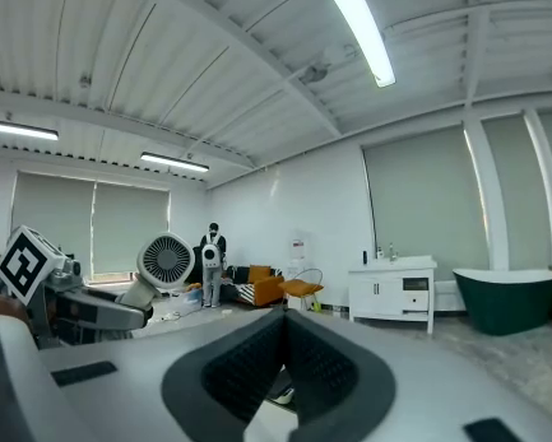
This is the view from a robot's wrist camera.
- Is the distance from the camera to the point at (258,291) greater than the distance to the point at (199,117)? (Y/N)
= Y
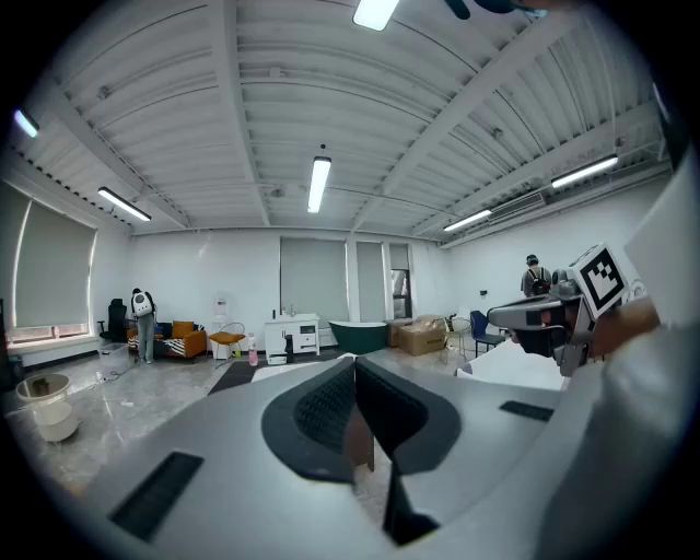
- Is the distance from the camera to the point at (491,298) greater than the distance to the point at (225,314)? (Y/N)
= Y
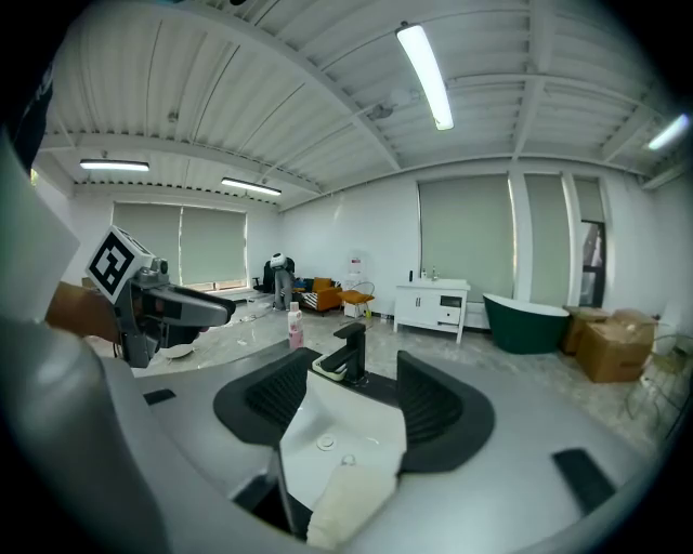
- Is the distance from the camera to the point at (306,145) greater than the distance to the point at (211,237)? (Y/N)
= N
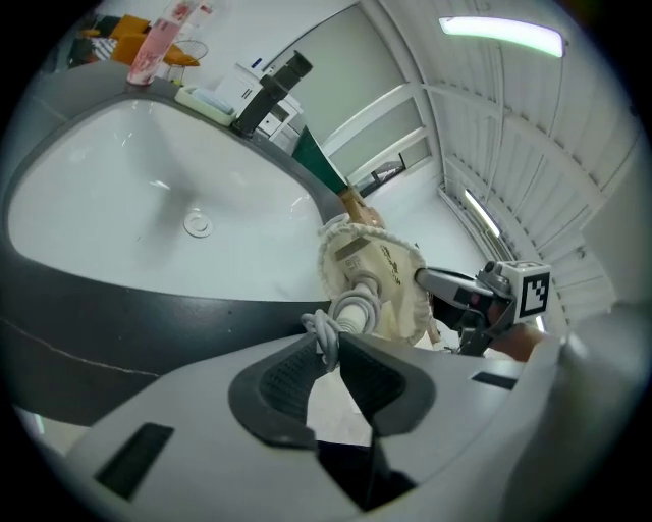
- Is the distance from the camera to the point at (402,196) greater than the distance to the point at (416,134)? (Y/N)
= Y
